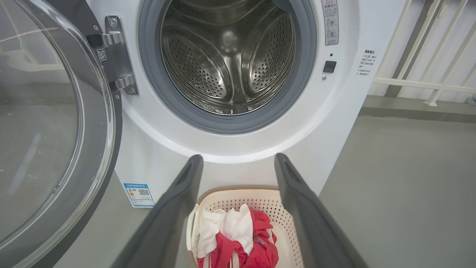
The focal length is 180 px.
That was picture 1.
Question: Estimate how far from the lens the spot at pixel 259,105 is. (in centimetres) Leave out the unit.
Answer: 50.0

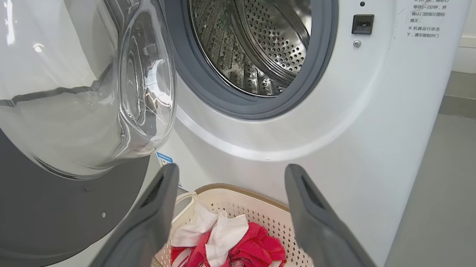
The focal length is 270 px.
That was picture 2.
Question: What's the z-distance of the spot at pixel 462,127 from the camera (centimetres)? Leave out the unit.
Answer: 106.2

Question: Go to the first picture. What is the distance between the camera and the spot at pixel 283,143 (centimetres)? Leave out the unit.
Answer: 52.5

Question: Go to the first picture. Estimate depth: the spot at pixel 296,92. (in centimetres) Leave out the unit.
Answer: 45.6

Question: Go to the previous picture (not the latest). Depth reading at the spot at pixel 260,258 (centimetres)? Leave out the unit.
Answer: 43.2

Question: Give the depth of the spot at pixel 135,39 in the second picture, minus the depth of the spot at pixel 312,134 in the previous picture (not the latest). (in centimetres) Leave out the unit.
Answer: -11.7

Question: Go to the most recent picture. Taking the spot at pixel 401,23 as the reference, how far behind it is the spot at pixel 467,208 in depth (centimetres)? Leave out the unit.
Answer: 40.0

